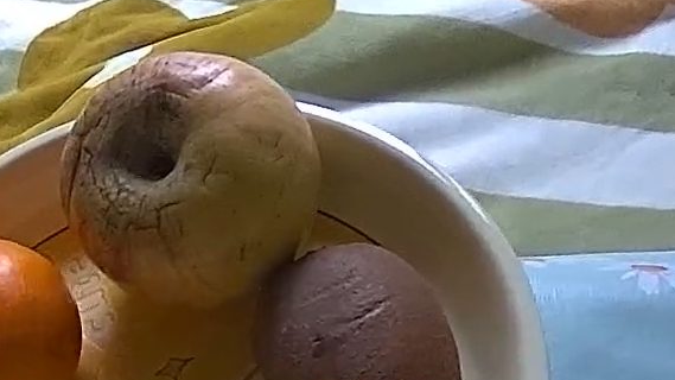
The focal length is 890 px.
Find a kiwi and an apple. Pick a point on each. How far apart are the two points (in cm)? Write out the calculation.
Kiwi: at (344, 315), depth ≈ 21.5 cm
Apple: at (192, 165), depth ≈ 22.0 cm
Offset in the image plane ≈ 5.3 cm
Depth offset = 22.0 − 21.5 = 0.5 cm
Distance = √(offset in the image plane² + depth offset²) = √(5.3² + 0.5²) = 5.3 cm
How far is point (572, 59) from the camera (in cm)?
59.0
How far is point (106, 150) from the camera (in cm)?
22.9
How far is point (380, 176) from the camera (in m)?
0.257
